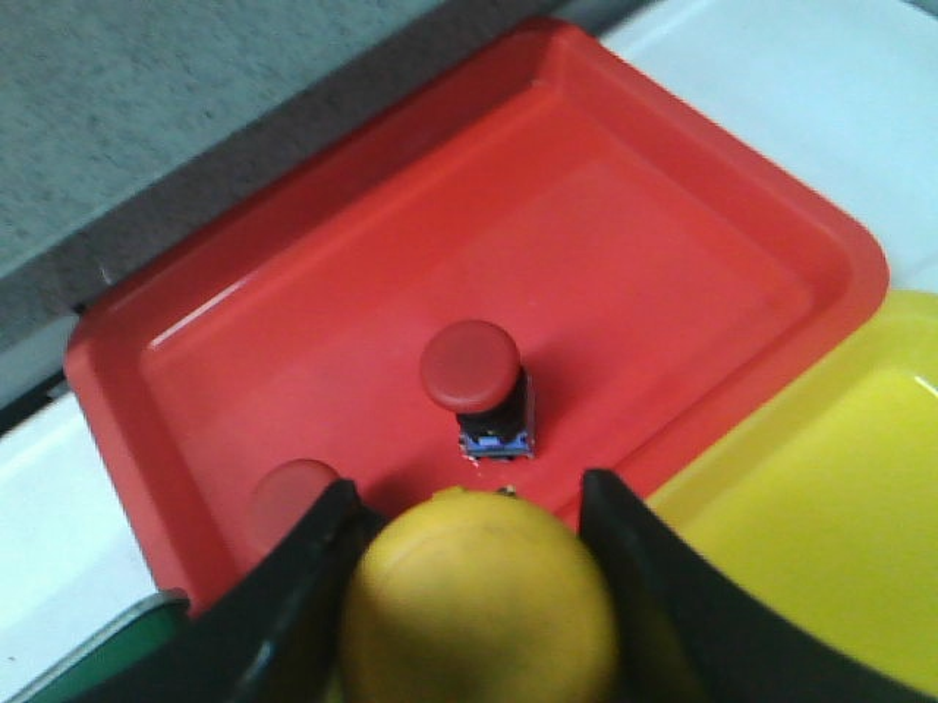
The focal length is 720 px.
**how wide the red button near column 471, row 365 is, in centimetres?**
3.7 cm

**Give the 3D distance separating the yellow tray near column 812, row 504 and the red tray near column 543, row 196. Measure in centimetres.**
19.9 cm

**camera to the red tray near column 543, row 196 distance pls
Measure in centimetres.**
39.1 cm

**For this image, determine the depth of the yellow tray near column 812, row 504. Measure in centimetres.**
29.4 cm

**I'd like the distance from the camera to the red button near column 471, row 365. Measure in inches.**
10.6 in

